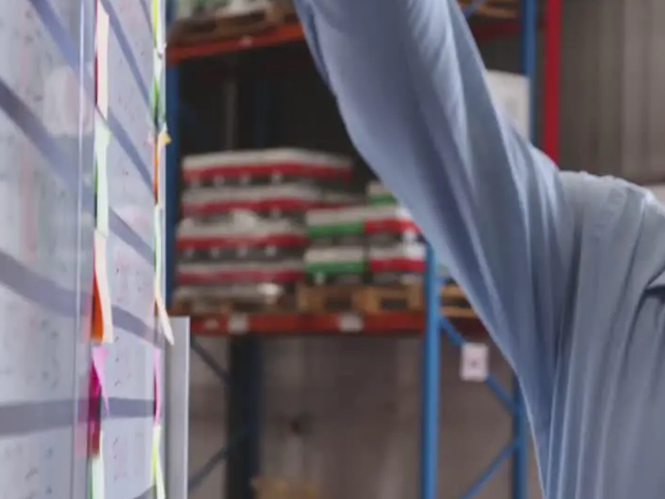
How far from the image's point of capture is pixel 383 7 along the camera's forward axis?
124 cm

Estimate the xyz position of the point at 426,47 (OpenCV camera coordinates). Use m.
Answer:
(0.10, -0.22, 1.31)

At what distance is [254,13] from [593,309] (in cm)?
424

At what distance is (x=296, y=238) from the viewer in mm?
5514

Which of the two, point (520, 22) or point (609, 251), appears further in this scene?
point (520, 22)

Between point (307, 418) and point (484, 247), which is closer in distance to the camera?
point (484, 247)

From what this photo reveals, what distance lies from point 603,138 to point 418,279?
1413mm

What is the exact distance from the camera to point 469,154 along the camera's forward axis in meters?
1.46

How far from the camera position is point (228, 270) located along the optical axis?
18.4 ft

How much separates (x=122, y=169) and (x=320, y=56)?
1.01ft

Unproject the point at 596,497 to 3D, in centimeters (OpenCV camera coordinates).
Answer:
(36, 34, 160)

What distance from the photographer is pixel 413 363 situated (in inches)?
245

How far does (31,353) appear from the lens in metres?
0.96

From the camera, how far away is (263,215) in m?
5.59

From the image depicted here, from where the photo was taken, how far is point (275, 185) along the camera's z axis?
552 cm

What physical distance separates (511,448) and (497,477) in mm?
441

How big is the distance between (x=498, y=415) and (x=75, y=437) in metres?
4.96

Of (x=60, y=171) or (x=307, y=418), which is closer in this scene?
(x=60, y=171)

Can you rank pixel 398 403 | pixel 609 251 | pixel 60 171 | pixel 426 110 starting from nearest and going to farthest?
pixel 60 171 < pixel 426 110 < pixel 609 251 < pixel 398 403

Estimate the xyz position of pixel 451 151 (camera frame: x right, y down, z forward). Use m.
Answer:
(0.14, -0.12, 1.43)

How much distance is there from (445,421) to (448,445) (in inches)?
4.7

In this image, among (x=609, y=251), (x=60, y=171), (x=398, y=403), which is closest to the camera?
(x=60, y=171)

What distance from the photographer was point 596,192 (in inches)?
68.1
